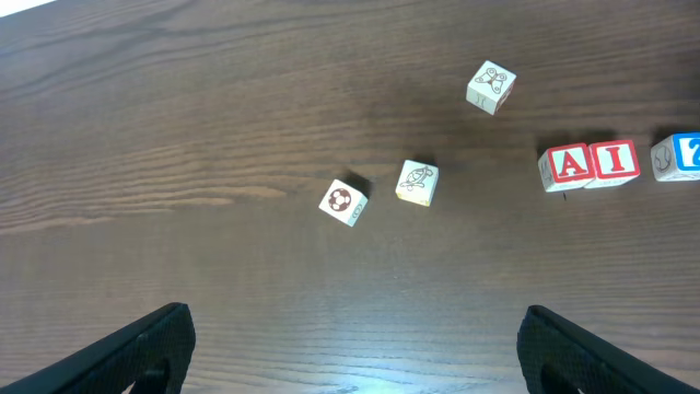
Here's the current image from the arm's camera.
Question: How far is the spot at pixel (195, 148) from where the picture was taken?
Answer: 40.5 centimeters

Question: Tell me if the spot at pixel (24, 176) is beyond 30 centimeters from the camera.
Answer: yes

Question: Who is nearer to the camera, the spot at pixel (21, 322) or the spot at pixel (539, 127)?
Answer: the spot at pixel (539, 127)

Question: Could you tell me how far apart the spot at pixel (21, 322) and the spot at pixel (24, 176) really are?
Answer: 18.6 centimeters

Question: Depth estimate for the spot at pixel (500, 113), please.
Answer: 32.9 centimeters

